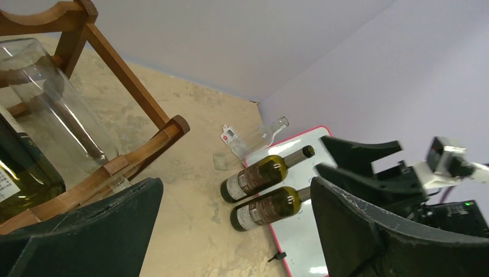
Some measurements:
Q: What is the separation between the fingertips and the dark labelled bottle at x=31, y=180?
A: The gap is 0.26 meters.
